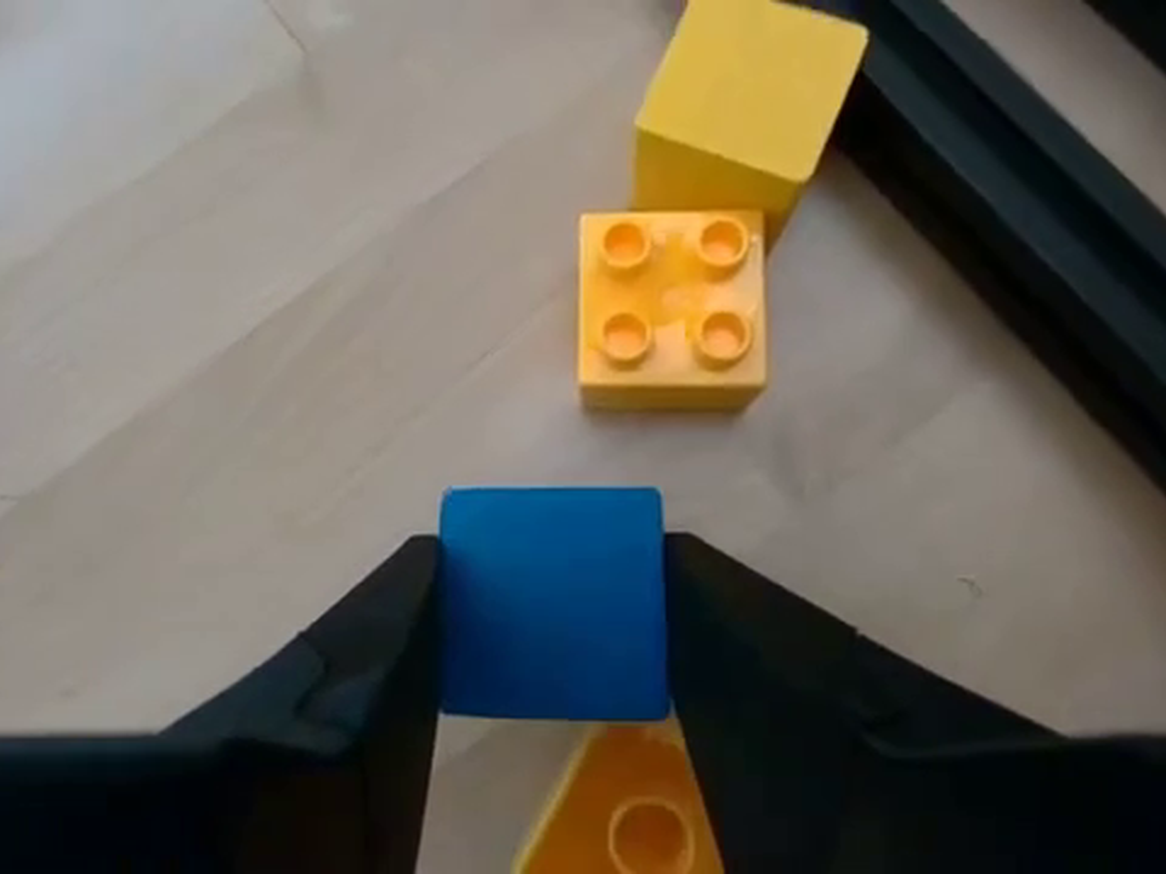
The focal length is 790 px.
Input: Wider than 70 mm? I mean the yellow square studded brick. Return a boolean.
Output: False
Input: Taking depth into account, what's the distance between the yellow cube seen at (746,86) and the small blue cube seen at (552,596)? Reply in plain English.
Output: In the real scene, the yellow cube seen at (746,86) and the small blue cube seen at (552,596) are separated by 92 mm, point to point.
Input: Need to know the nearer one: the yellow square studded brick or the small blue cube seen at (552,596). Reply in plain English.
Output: Of the yellow square studded brick and the small blue cube seen at (552,596), the camera is closer to the small blue cube.
